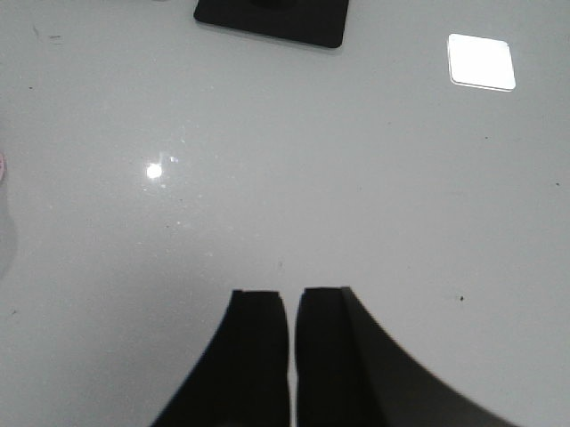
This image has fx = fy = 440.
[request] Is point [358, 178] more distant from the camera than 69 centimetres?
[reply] No
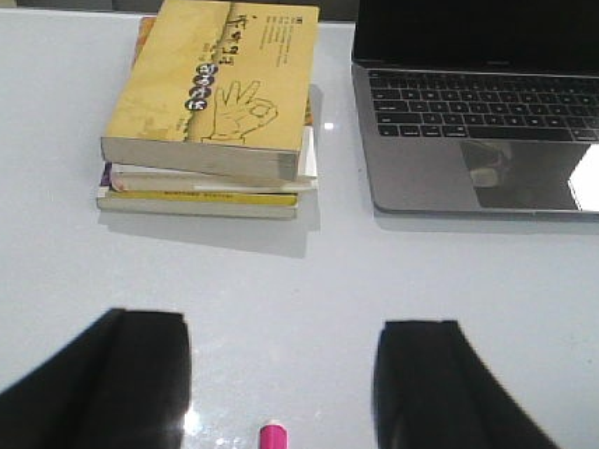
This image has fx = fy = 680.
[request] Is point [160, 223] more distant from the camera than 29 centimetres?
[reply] Yes
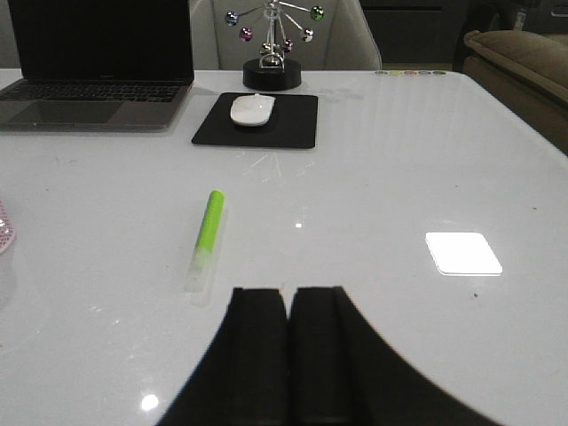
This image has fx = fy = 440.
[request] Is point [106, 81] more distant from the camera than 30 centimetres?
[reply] Yes
